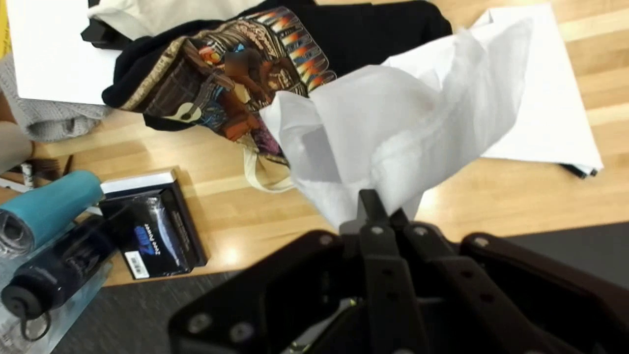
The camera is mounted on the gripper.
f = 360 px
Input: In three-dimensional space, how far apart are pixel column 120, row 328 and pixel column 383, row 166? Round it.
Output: 270cm
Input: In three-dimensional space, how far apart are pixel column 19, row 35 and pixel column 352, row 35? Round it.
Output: 51cm
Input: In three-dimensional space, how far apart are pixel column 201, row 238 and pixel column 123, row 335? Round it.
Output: 213cm
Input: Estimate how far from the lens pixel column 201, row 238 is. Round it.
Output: 70cm
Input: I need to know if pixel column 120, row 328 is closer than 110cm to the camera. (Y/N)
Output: N
